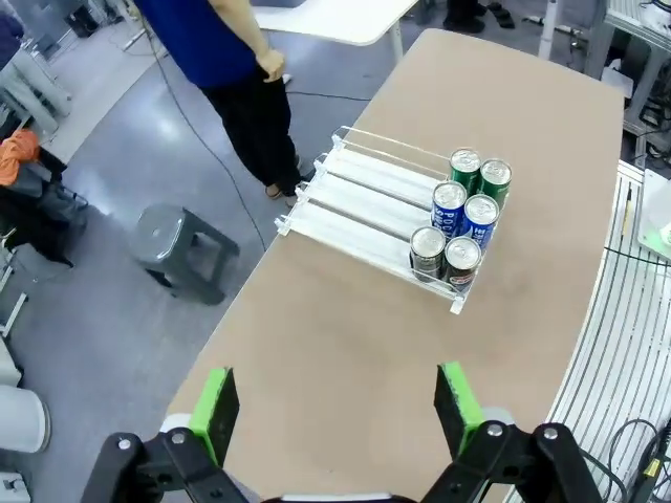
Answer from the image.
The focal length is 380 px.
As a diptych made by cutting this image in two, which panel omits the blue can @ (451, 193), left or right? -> left
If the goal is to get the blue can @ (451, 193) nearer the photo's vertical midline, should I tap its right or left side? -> right
